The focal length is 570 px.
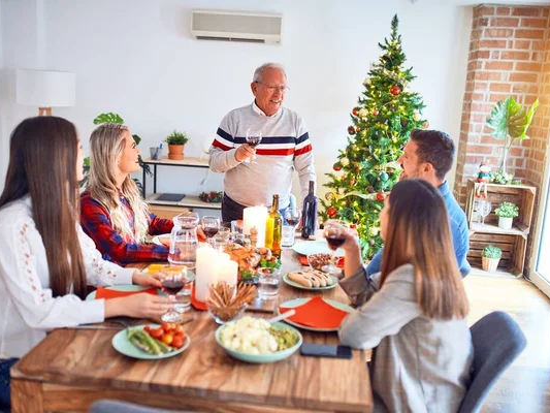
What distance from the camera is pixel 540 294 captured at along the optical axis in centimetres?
445

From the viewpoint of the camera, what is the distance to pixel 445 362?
1.60 m

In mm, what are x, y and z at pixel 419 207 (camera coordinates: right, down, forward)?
(392, 1, 1547)

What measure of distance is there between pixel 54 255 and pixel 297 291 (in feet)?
2.62

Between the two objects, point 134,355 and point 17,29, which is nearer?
point 134,355

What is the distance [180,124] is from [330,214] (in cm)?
179

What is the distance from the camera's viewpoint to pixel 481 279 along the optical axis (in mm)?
4772

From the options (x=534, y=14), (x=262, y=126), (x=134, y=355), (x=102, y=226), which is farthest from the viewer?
(x=534, y=14)

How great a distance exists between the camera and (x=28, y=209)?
5.46 feet

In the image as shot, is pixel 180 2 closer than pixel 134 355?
No

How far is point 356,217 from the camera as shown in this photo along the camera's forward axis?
14.4 feet

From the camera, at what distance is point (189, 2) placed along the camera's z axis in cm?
506

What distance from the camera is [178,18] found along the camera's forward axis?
510 centimetres

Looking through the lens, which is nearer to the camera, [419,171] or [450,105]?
[419,171]

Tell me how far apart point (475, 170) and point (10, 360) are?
4.25m

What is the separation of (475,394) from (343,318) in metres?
0.42

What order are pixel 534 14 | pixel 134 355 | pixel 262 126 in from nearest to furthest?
pixel 134 355, pixel 262 126, pixel 534 14

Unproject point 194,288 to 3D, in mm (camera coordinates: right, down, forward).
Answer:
(-271, 276, 1909)

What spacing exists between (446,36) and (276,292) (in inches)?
153

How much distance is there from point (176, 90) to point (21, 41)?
1.46 metres

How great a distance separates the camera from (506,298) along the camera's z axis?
432cm

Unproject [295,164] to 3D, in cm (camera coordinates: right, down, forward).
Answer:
(13, -26, 351)

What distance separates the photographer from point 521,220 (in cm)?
495
